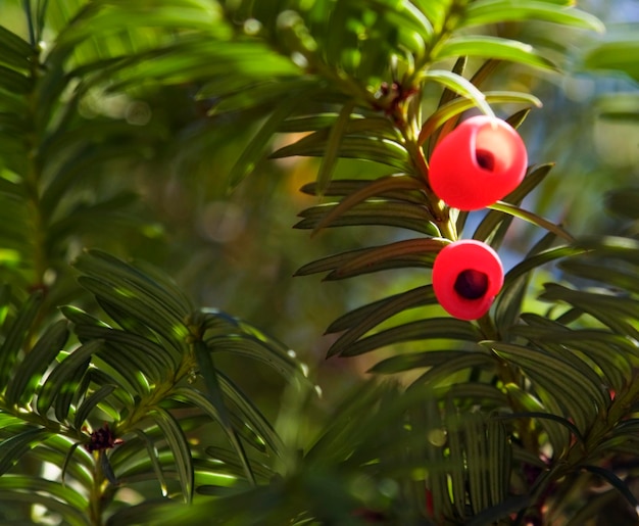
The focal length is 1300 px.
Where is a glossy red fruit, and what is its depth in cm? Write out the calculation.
Position in the image: (478, 163)
Opposite edges: (435, 193), (519, 135)
Apparent size = sqrt((519 - 435)**2 + (193 - 135)**2) = 102 px
Physical size ~ 1.1 cm
Depth = focal length * physical size / apparent size = 1300 * 1.1 / 102 = 14.0 cm
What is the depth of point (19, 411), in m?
0.161
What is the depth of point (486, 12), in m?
0.148
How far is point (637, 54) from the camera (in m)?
0.146
